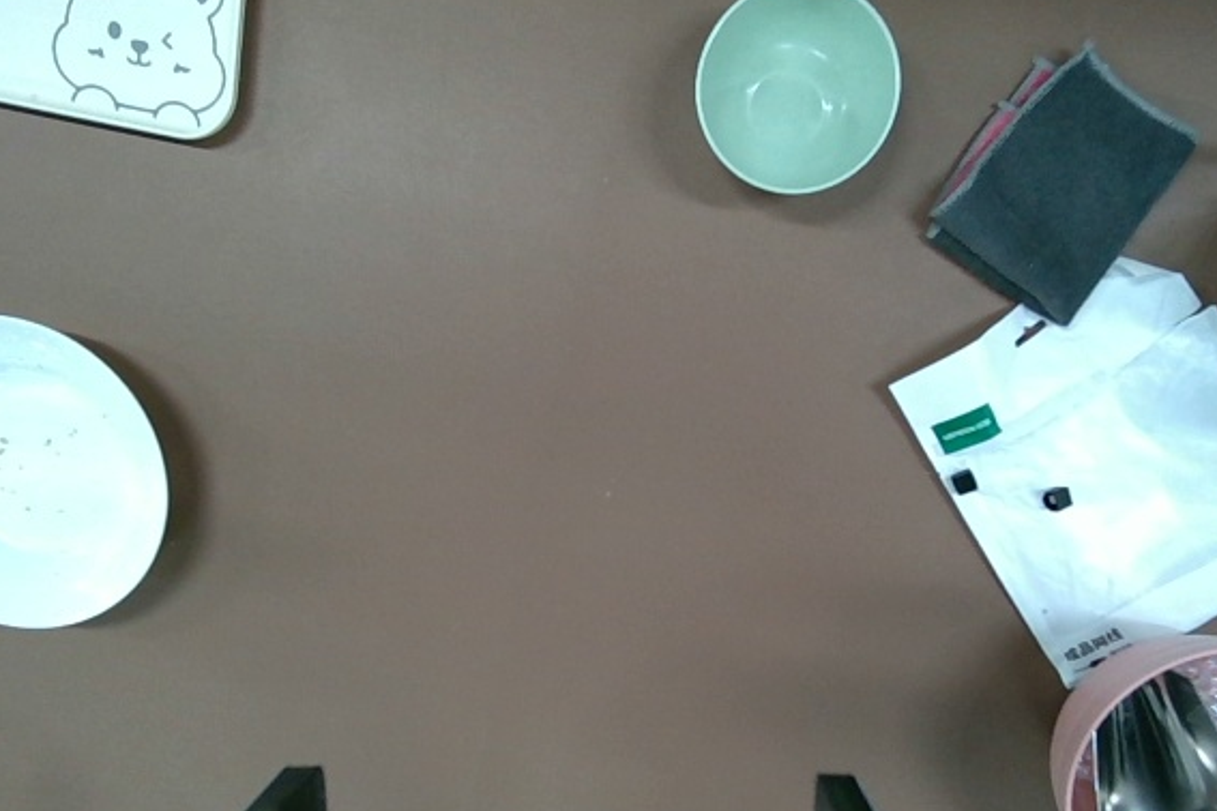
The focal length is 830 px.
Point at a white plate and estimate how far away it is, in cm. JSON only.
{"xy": [52, 464], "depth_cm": 59.8}
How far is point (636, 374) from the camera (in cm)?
57.6
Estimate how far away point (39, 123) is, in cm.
55.6
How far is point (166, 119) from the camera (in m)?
0.549
